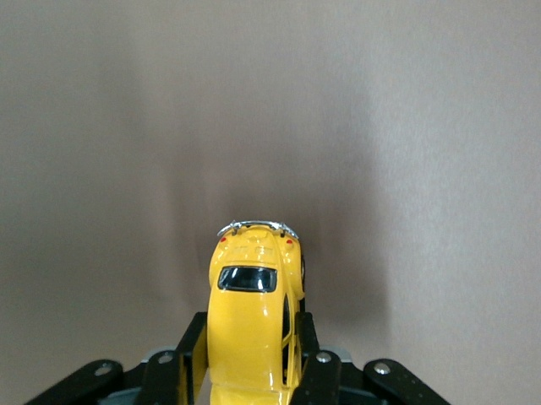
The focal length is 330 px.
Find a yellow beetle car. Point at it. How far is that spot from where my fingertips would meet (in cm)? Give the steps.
Where the fingertips would meet: at (252, 329), depth: about 16.4 cm
Yellow beetle car: at (256, 273), depth: about 13.4 cm
Ahead = object depth - fingertip depth = 13.4 - 16.4 = -3.0 cm
Right of the fingertips: about 0.4 cm
Down from the fingertips: about -3.5 cm
Distance = sqrt(ahead^2 + right^2 + down^2) = sqrt((-3.0)^2 + 0.4^2 + (-3.5)^2) = 4.6 cm
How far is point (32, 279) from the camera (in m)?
0.195
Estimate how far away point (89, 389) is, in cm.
9.9
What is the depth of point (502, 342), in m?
0.154
